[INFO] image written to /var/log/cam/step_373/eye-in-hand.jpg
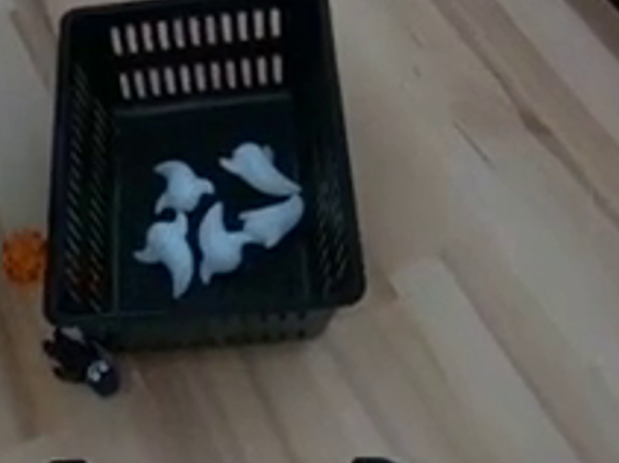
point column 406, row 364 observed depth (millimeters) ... 375
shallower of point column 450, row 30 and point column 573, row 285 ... point column 573, row 285
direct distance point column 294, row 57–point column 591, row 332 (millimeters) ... 164
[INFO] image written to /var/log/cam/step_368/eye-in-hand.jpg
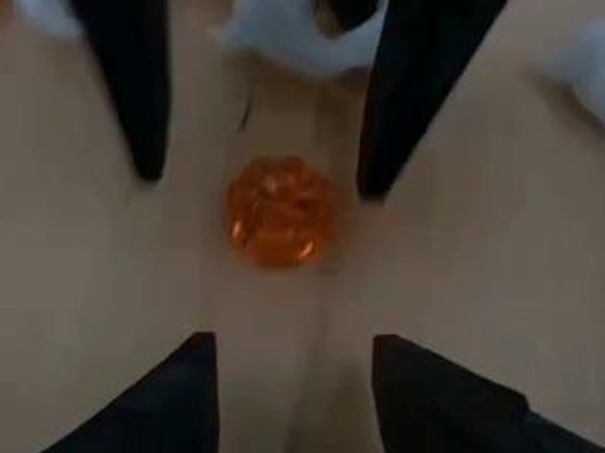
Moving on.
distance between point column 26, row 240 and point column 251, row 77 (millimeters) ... 64
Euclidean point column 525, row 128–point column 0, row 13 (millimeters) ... 131
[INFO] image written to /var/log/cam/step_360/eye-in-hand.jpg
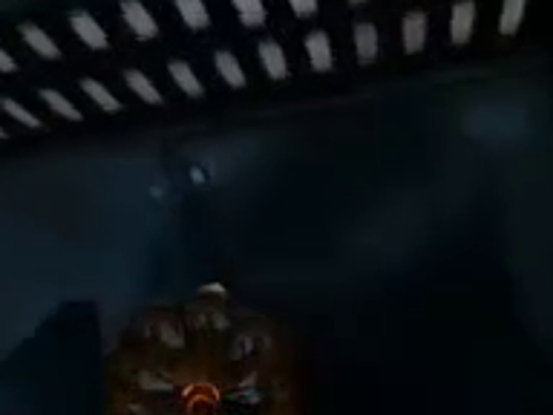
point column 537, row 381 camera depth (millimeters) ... 147
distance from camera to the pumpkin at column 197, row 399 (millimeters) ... 102
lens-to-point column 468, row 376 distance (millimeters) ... 149
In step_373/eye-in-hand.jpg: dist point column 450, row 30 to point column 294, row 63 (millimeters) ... 86
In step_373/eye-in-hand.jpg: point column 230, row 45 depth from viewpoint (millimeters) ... 413
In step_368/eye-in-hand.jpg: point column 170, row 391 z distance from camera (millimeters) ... 77
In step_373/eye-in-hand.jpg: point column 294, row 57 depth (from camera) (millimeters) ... 421
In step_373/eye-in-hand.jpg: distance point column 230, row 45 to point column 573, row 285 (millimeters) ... 169
